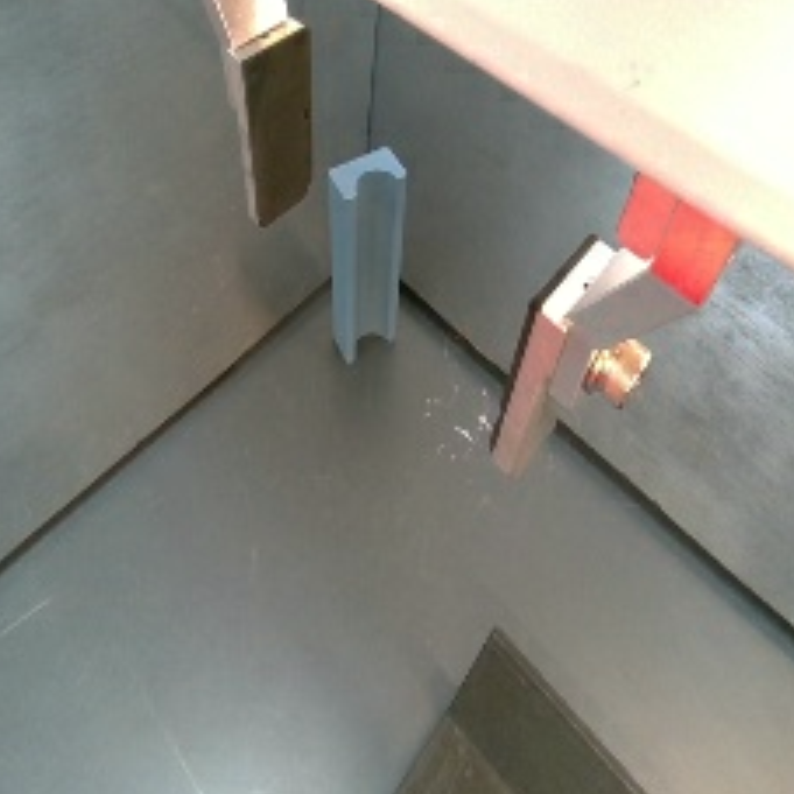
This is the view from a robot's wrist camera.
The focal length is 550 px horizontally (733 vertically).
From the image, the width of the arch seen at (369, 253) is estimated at 4.1 centimeters.
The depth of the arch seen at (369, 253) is 34.5 centimeters.
